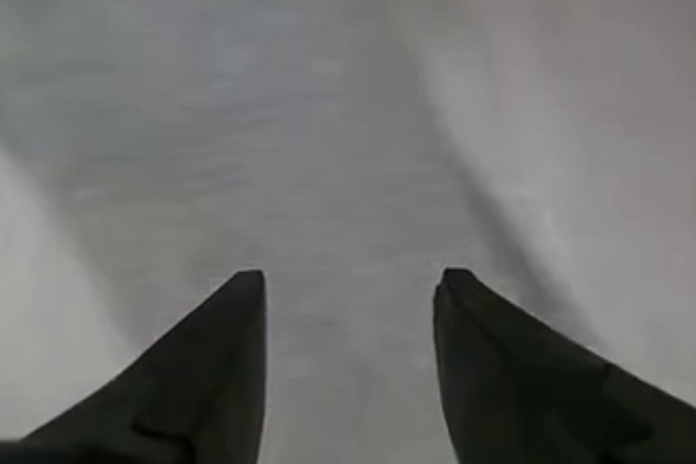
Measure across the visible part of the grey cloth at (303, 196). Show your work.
True size ≈ 11.6 cm
Endpoints: (105, 288), (439, 134)
Apparent size = √((439 − 105)² + (288 − 134)²) = 368 px
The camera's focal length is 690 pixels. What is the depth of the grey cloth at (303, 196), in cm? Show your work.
Depth = focal length × true size / apparent size = 690 × 11.6 / 368 = 21.8 cm
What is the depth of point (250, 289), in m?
0.10
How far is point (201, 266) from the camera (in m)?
0.21
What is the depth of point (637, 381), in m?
0.07
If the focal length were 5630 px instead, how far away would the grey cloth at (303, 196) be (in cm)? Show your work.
Depth = focal length × true size / apparent size = 5630 × 11.6 / 368 = 177.5 cm
